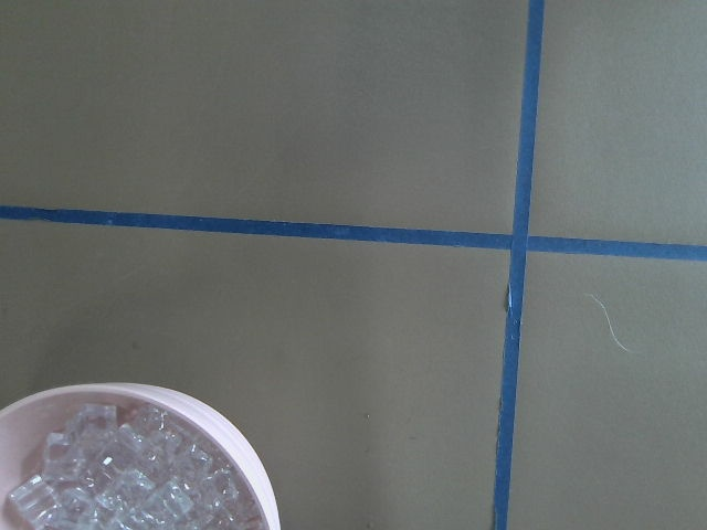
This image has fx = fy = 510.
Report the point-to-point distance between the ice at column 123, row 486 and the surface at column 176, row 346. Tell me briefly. 3.7 inches or so.
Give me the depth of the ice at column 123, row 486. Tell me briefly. Maybe 12.8 inches.
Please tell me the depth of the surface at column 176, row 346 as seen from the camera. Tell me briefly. The surface at column 176, row 346 sits about 14.4 inches away.
